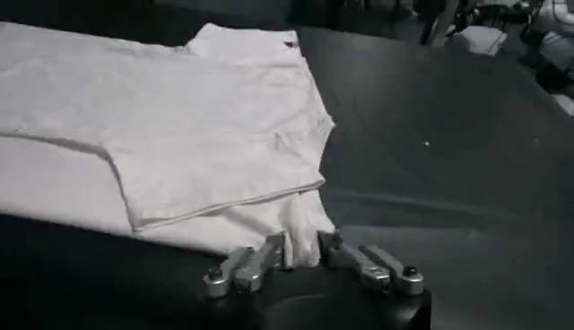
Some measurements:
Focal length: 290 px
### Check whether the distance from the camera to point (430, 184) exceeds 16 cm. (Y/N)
Y

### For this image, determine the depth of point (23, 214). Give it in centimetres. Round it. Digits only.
25

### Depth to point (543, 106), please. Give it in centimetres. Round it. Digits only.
52

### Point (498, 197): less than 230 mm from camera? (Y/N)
N

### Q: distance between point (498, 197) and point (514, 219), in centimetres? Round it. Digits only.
3

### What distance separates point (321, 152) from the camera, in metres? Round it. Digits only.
0.35

